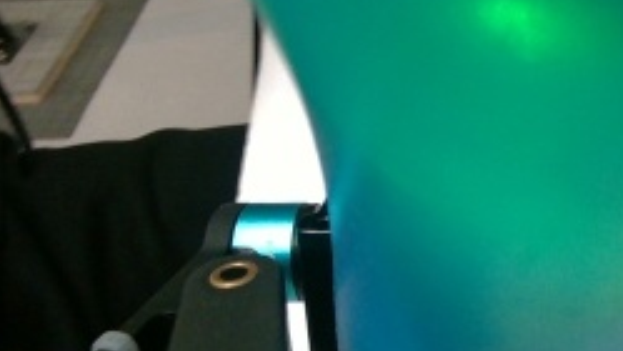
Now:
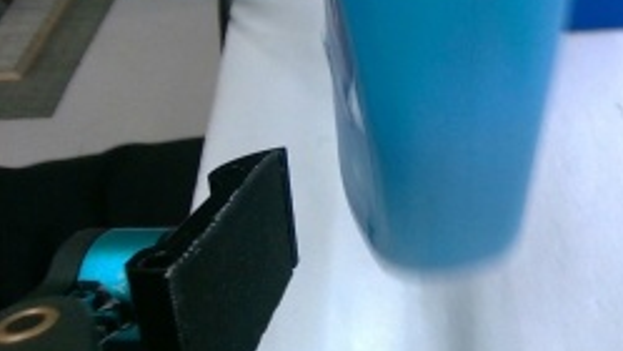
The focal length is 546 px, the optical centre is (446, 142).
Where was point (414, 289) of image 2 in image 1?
hidden
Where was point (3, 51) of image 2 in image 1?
[25, 75]
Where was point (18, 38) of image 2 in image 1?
[40, 64]
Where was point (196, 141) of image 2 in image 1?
[230, 127]
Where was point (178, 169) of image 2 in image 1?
[220, 150]
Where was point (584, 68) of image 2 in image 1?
hidden
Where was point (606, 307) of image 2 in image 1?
out of view
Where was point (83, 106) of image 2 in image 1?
[101, 128]
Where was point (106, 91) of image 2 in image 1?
[123, 113]
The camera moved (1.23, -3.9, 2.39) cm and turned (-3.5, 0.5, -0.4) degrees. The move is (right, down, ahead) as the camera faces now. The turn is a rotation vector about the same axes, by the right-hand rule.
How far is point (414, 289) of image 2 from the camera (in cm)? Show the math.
Same point in image 1: hidden, so can't triangulate
Depth by eye ≈ 22.9 cm
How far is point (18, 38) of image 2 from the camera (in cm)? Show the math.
Same point in image 1: (40, 64)
Lens distortion: small
Without the rotation = (40, 64) rotated by (3.5, -0.5, 0.4) degrees = (29, 26)
Shift in y = 26 − 38 = -12 px
Pixels from centre = 26 − 142 = -116 px
Depth = (focal length × move down − pixels from centre × move ahead) ÷ shift = (546 × (-3.9) − (-116) × 2.39) ÷ (-12) = (-2129.4 − (-277.24)) ÷ (-12) = -1852.16 ÷ (-12) = 154.3 cm
